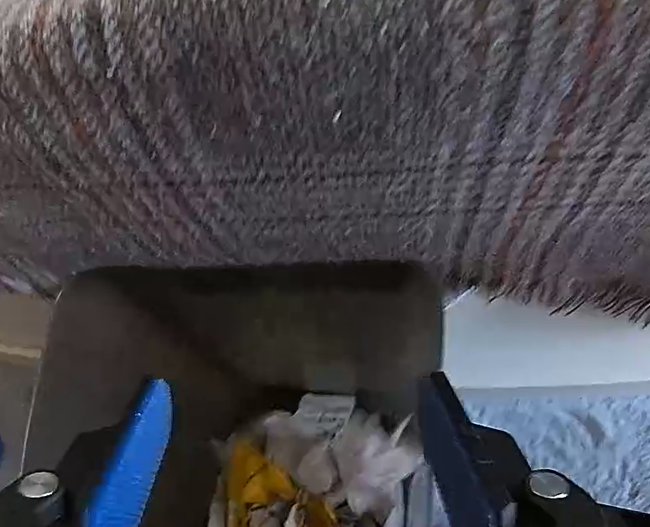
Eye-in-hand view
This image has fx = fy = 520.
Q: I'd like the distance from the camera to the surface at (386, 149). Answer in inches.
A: About 4.9 inches.
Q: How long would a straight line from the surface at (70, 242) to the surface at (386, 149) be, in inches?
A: My estimate is 5.5 inches.
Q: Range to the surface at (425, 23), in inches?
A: 3.5 inches from the camera.
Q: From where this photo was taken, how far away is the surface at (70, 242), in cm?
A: Looks like 19.4 centimetres.
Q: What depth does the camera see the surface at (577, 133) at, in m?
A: Looks like 0.111 metres.
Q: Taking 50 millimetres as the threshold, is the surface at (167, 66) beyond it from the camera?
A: yes
